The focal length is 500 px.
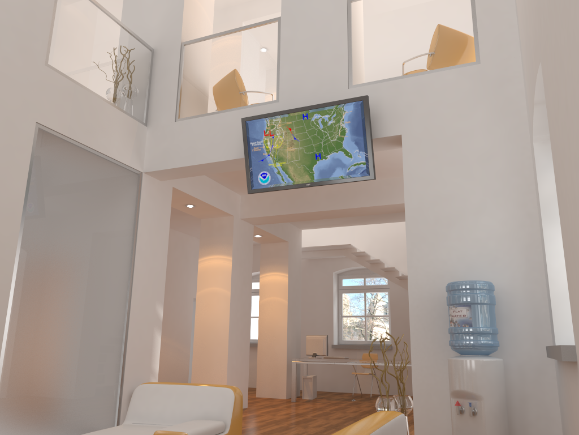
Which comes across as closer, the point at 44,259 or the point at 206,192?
the point at 44,259

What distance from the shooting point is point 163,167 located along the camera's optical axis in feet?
19.8

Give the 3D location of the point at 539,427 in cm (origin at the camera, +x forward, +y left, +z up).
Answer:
(390, -195, -163)

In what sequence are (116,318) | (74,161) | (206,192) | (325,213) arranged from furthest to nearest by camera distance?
(325,213), (206,192), (116,318), (74,161)

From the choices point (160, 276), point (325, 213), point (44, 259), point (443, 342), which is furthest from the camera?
point (325, 213)

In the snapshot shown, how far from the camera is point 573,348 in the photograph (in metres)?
2.55

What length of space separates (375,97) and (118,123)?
2944mm

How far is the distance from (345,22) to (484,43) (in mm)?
1499

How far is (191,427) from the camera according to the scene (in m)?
3.37

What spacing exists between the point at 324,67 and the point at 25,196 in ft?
10.7

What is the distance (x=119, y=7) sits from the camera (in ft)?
30.5

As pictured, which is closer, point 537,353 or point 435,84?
point 537,353

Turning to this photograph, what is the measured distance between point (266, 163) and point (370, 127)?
3.82ft

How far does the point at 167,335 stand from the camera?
10.5 meters

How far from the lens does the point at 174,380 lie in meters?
10.6

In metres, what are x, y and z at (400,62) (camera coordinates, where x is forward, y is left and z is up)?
(5.13, -1.13, 1.59)

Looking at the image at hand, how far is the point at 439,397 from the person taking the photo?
4233mm

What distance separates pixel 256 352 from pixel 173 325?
2.24 m

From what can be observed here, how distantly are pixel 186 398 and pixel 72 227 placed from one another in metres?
2.25

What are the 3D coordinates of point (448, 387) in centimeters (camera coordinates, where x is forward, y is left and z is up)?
(422, -134, -143)

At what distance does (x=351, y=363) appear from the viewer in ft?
29.0

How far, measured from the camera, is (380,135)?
16.4 ft

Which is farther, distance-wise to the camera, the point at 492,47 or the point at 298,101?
the point at 298,101
